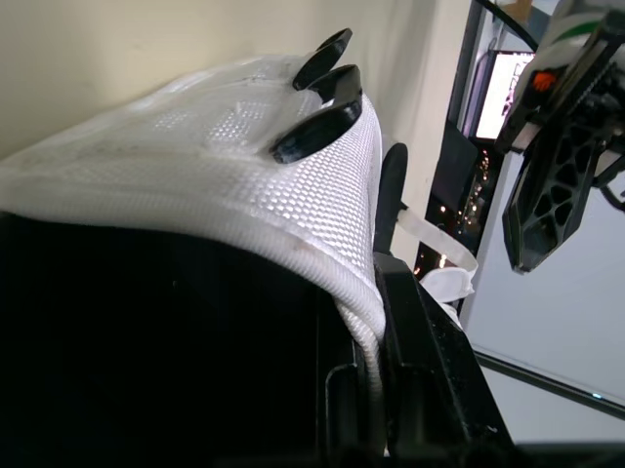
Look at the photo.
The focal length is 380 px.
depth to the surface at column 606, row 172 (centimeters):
18.1
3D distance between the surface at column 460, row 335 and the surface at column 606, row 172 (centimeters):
17.0
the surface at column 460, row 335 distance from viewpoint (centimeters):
6.6
